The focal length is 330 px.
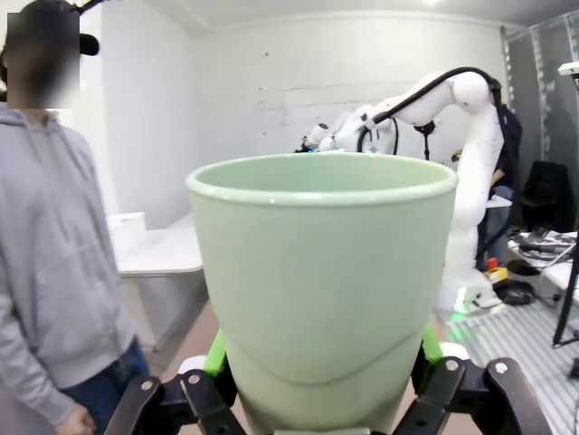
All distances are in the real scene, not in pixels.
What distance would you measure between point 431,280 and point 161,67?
9.964ft

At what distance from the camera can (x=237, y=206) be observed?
6.5 cm

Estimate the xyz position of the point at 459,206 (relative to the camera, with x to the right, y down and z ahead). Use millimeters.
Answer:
(454, -47, 811)

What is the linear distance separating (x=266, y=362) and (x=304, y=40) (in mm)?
3762

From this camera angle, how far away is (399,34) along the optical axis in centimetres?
312.3

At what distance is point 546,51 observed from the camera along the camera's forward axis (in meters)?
2.281

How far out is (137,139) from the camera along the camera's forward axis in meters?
2.160

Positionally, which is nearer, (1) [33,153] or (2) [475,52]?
(1) [33,153]

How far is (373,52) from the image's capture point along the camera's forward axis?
321.6 centimetres

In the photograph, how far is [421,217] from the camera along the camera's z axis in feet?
0.215

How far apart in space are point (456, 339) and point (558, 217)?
2.435 meters

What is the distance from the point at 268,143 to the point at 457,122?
6.932 feet

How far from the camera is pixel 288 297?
0.228 feet

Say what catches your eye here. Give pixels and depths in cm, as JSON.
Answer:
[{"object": "held cup", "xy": [321, 282], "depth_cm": 6.7}]

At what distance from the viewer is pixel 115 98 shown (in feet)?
6.071

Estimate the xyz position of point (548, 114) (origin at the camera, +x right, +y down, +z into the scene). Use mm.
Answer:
(2694, -1137, 2545)

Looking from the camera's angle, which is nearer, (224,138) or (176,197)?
(176,197)
